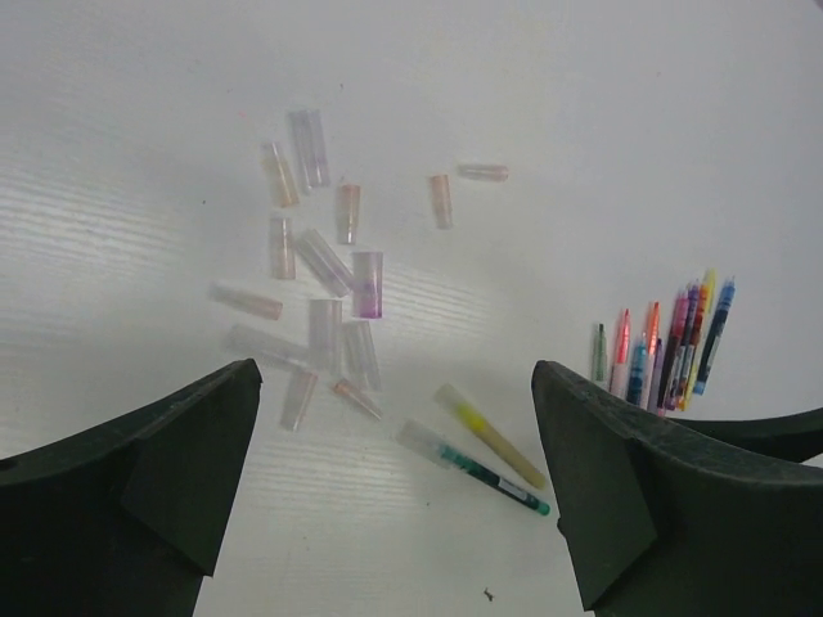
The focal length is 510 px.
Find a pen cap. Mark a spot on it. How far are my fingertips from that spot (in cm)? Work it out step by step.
Where the fingertips would meet: at (395, 370), depth ≈ 14.9 cm
Pen cap: at (315, 251), depth ≈ 27.9 cm
Ahead = object depth - fingertip depth = 27.9 - 14.9 = 13.0 cm
Right of the fingertips ≈ -4.9 cm
Down from the fingertips ≈ -5.2 cm
Total distance = √(ahead² + right² + down²) = √(13.0² + (-4.9)² + (-5.2)²) = 14.8 cm
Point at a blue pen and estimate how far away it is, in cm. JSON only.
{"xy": [727, 295], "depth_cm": 47.9}
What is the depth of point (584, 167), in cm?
38.0
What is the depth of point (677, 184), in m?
0.44
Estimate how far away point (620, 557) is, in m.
0.09
